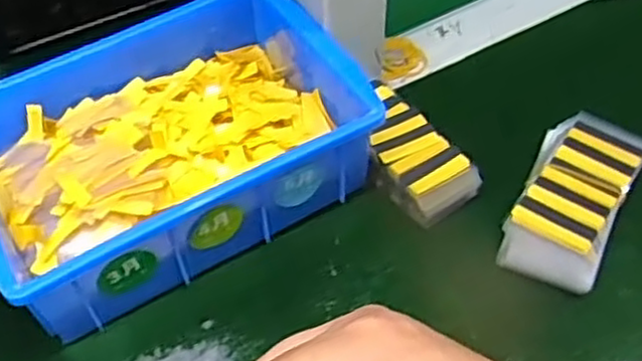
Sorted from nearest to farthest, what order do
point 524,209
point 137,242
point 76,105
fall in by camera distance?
point 137,242
point 524,209
point 76,105

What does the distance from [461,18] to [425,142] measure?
14.2cm

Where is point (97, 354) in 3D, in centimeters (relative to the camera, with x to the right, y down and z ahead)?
(-10.9, 8.4, 35.6)

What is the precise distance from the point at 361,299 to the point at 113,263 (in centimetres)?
12.1

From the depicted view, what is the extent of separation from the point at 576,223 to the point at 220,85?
202 millimetres

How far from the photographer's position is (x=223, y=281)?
0.376 m

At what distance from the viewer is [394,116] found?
42.4 cm

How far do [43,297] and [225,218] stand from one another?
89mm

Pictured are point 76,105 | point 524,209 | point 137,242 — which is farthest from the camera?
point 76,105

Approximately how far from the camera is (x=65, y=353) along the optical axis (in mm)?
358

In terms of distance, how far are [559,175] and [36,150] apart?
0.276 meters

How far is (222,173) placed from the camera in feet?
1.243

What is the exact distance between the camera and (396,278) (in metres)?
0.373

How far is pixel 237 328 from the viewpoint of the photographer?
36.0 centimetres

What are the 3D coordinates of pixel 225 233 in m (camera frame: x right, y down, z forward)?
(-0.047, 0.026, 0.364)

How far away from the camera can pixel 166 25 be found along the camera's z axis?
1.382 feet

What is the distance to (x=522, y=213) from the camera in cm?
36.9

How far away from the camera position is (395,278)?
0.373 m

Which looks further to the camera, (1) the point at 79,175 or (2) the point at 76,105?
(2) the point at 76,105

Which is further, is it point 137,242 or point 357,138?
point 357,138

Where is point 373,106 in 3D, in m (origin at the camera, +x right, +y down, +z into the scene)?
(0.026, -0.037, 0.364)

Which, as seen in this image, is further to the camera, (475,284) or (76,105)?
(76,105)

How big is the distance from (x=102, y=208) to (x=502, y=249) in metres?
0.197
